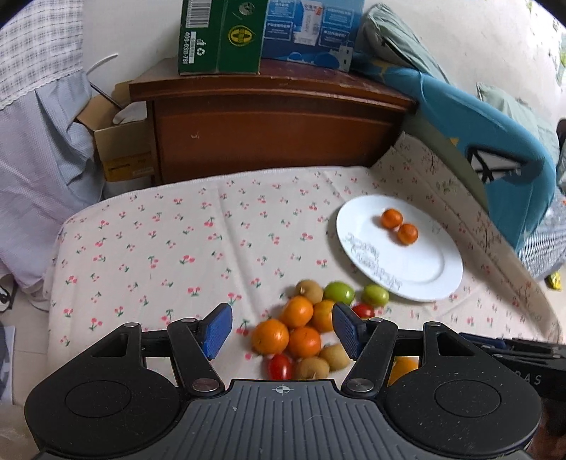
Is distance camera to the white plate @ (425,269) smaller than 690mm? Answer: Yes
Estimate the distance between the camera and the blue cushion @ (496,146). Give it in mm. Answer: 277mm
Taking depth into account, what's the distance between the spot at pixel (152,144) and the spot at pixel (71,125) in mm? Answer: 224mm
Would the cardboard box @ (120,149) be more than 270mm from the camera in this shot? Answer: Yes
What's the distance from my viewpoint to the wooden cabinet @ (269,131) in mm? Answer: 403mm
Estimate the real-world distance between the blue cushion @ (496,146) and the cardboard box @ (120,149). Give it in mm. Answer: 683mm
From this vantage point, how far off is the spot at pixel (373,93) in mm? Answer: 378mm
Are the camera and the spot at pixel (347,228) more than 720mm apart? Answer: No
